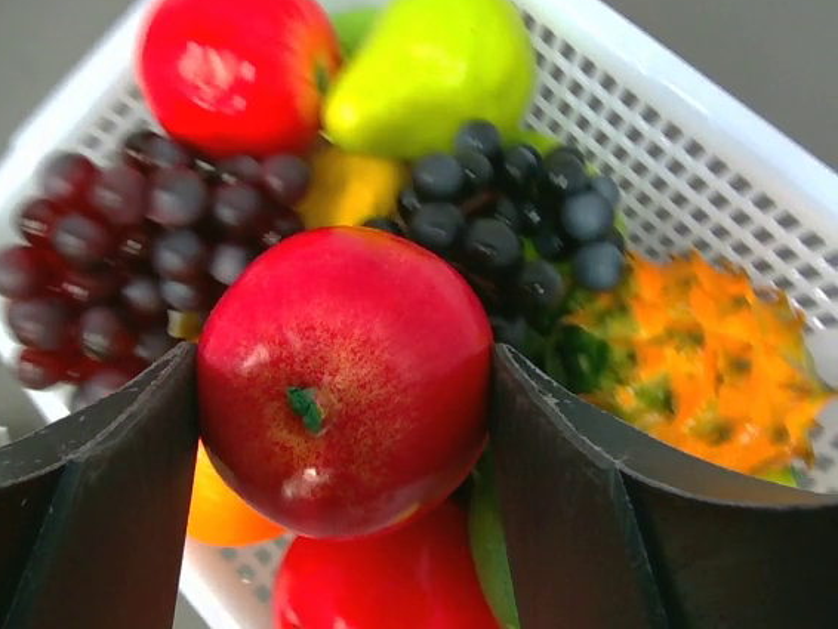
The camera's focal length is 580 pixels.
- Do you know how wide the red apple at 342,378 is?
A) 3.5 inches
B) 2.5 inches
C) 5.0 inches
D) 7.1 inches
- B
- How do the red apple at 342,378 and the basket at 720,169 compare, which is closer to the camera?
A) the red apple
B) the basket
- A
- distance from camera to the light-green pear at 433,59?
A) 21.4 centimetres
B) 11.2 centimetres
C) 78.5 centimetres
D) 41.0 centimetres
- A
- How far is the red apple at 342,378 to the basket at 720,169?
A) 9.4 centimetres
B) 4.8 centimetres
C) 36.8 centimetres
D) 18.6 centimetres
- D
